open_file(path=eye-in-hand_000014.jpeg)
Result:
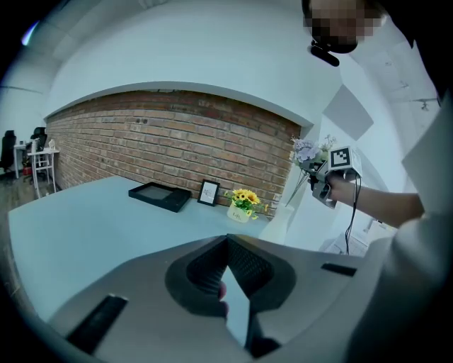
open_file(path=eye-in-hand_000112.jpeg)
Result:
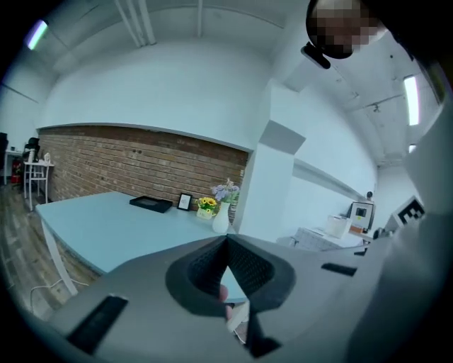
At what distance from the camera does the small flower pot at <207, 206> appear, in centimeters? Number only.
83.5
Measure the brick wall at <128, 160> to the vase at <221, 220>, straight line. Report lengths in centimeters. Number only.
109.8
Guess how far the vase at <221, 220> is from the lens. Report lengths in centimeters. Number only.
66.1
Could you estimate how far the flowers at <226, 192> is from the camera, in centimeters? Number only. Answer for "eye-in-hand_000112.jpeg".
63.8
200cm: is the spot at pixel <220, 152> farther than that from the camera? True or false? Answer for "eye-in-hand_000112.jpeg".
false
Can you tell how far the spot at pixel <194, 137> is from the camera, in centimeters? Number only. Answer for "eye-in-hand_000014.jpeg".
63.2
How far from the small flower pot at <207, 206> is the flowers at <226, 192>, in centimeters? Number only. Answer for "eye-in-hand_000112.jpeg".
28.7
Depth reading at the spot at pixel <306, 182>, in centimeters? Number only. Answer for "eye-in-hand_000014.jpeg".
51.2
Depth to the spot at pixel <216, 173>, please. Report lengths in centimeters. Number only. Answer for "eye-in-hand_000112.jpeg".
102.7
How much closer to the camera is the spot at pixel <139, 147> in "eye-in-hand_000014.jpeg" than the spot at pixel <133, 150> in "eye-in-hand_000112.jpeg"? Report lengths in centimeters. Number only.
23.7
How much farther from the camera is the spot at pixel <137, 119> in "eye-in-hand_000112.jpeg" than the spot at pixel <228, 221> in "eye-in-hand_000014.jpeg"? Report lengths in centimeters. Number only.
20.0
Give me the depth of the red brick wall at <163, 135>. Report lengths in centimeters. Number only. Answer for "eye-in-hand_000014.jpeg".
62.1
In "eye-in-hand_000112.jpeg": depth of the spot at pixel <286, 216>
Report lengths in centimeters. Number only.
119.5
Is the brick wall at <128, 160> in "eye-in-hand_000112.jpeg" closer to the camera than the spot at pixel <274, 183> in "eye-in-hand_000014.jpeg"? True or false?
false
